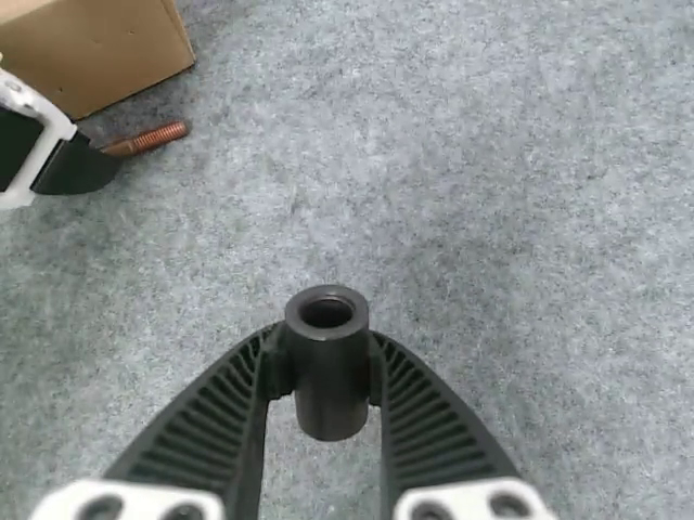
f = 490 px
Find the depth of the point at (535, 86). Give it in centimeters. around 26.4 centimeters
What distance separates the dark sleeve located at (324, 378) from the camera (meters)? around 0.119 meters
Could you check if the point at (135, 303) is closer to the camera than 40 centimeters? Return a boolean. true
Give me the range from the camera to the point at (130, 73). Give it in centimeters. around 26.3 centimeters
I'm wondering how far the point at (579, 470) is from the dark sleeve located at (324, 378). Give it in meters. around 0.142 meters
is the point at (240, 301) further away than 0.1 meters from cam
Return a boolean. true
